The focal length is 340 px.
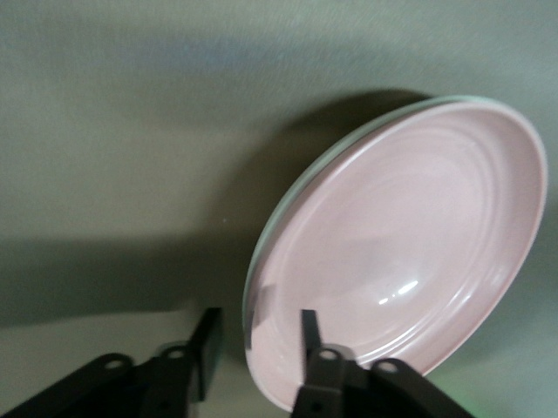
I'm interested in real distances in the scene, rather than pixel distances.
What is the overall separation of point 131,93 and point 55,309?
0.346 feet

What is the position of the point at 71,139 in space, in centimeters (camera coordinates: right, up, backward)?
(-7.9, 2.8, -12.6)

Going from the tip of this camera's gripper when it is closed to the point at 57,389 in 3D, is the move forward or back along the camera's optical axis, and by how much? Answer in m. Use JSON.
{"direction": "back", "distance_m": 0.065}

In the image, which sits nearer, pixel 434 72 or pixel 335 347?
pixel 335 347

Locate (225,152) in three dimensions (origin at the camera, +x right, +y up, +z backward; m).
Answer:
(-0.025, 0.027, -0.150)

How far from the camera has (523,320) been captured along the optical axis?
12.19 inches

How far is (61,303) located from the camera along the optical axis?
154 mm

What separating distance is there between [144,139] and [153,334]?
107mm

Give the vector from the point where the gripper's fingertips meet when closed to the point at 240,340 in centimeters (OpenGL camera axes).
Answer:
(-1.5, -1.6, -4.3)

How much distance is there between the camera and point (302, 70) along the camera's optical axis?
5.71 inches

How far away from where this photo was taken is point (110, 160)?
134 millimetres

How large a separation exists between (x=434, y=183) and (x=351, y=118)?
0.200ft

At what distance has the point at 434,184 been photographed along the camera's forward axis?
184mm

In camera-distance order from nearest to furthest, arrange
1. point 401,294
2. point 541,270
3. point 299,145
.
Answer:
1. point 299,145
2. point 401,294
3. point 541,270

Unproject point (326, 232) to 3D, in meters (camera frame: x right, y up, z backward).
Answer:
(0.023, -0.010, -0.173)

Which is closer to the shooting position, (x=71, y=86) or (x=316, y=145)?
(x=71, y=86)

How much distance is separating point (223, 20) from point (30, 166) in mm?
91

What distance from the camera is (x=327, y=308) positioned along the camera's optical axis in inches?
7.83

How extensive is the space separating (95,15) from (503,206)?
228 mm

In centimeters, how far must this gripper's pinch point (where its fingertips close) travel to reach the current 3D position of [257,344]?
1.3

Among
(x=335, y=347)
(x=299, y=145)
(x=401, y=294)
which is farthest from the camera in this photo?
(x=401, y=294)

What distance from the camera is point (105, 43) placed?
116 mm

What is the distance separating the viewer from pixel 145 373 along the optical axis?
0.379 ft

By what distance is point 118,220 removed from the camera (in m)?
0.146

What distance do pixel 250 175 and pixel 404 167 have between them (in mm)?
78

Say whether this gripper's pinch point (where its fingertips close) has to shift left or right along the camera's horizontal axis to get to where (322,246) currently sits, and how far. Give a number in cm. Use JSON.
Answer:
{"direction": "right", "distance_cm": 3.1}
